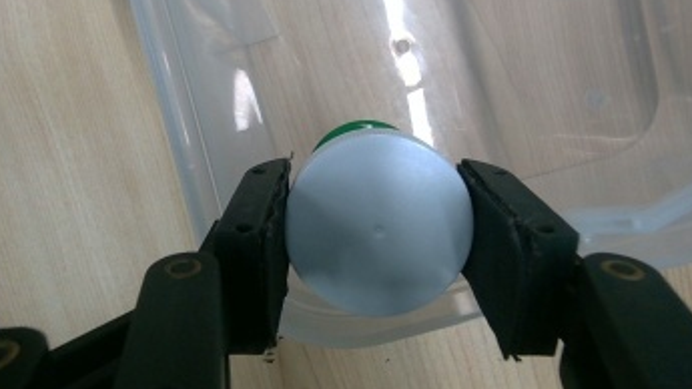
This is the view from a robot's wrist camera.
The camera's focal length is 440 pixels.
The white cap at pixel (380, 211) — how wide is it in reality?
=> About 0.04 metres.
